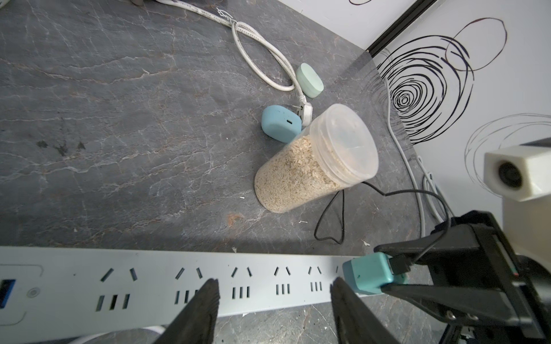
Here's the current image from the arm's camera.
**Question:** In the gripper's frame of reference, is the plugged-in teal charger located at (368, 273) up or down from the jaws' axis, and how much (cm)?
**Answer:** 8.9 centimetres down

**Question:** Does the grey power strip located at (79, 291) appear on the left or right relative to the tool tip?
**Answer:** Left

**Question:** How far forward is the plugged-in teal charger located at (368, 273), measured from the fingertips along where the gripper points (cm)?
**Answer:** Around 7.3 centimetres

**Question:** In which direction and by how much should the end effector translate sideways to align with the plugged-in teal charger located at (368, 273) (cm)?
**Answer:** 9.8 centimetres to the right

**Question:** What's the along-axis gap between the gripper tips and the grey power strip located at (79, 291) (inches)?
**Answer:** Around 0.3 inches

